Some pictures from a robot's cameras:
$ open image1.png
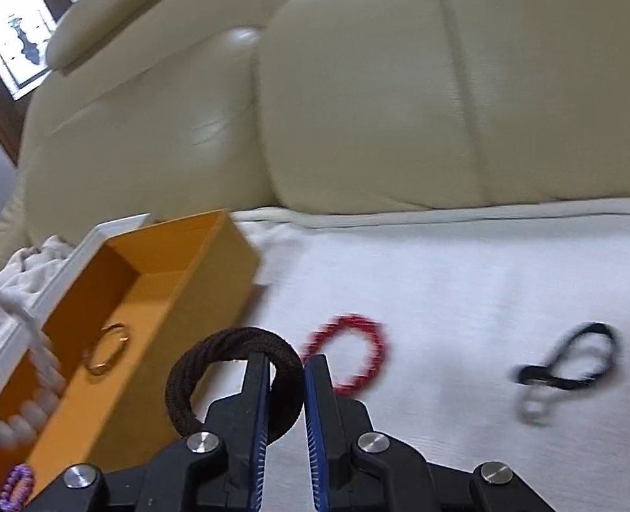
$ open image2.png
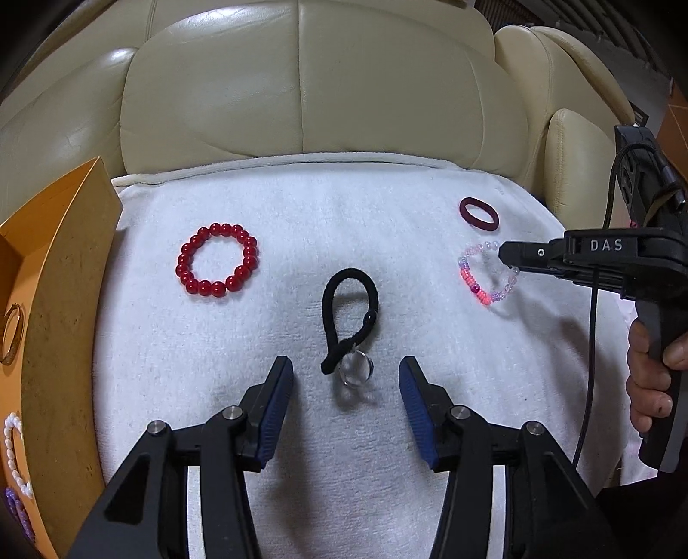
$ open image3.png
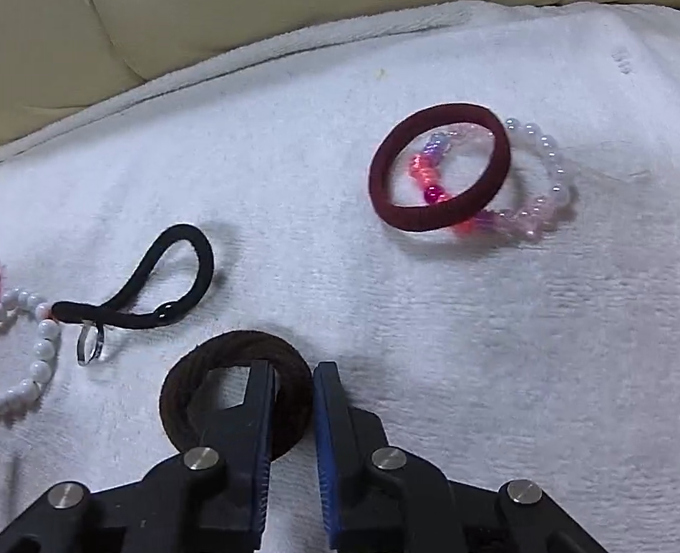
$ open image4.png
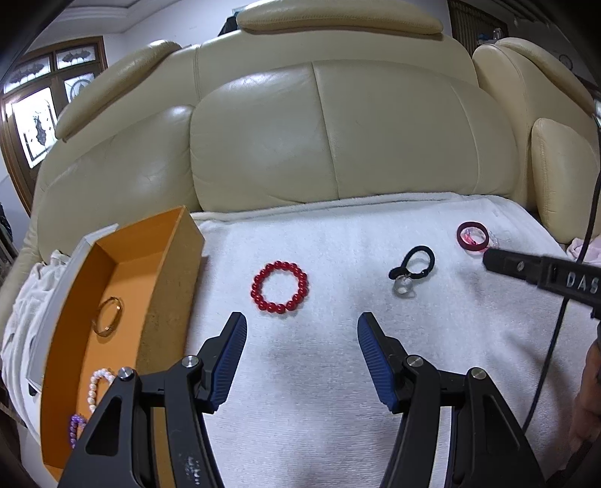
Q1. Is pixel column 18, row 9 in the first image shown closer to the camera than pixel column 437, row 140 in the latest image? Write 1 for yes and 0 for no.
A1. 0

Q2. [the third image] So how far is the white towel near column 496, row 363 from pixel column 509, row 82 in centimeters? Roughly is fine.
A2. 12 centimetres

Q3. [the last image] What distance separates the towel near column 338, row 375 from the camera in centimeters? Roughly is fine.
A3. 16 centimetres

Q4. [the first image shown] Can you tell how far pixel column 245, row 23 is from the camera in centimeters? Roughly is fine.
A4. 50 centimetres

